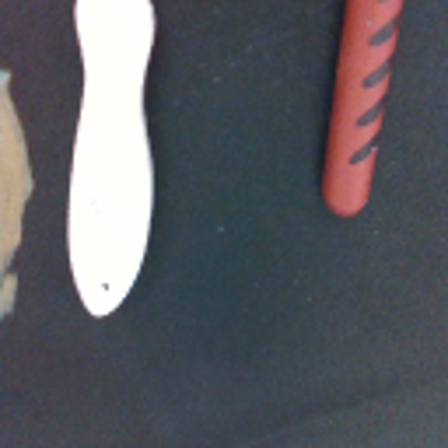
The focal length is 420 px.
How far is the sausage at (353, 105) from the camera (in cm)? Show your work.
True size ≈ 2.0 cm
Endpoints: (335, 103), (383, 110)
Size in the image = sqrt((383 - 335)^2 + (110 - 103)^2) = 49 px
Depth = focal length * true size / size in the image = 420 * 2.0 / 49 = 17.1 cm
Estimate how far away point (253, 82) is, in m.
0.188
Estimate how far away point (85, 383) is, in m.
0.254
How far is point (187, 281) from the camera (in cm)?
22.7
